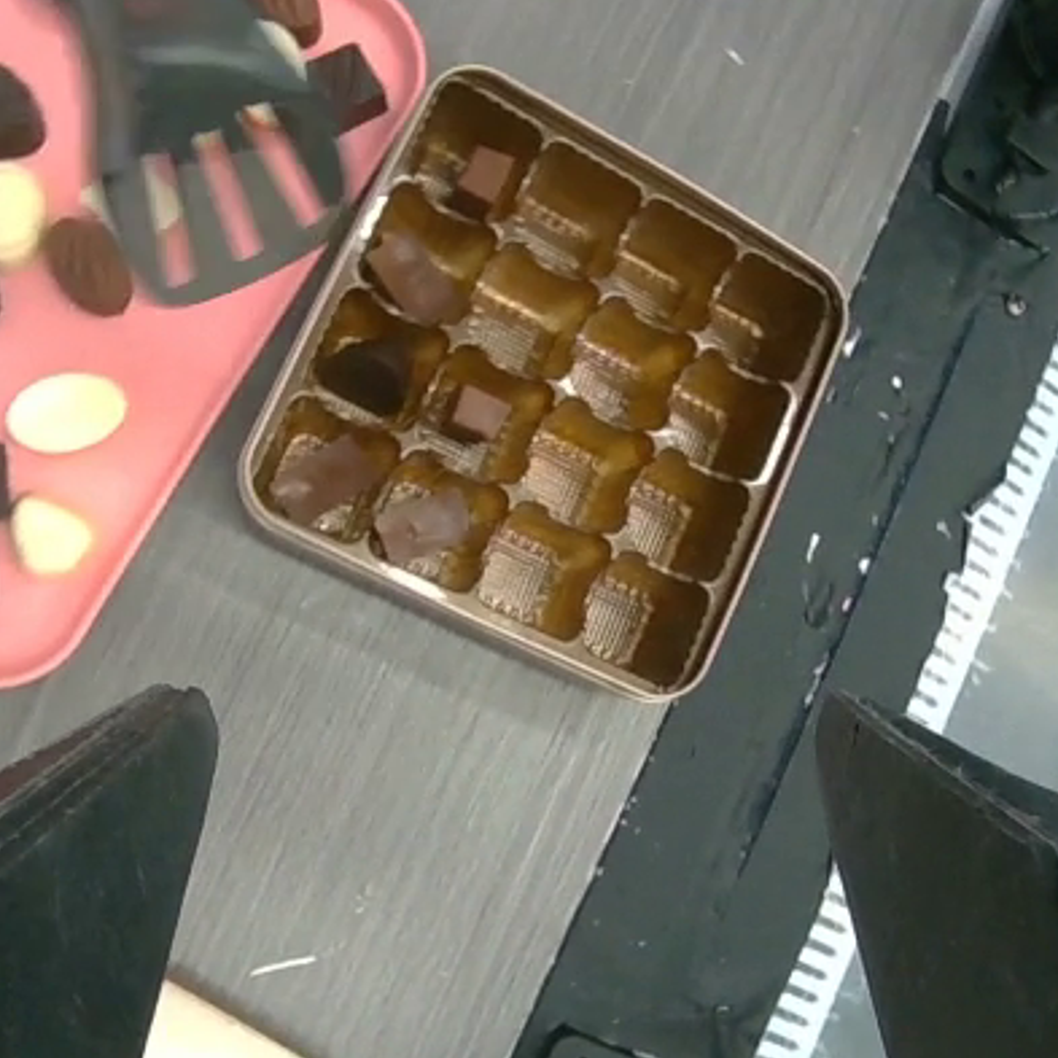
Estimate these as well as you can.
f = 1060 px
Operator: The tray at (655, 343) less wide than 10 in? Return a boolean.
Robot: true
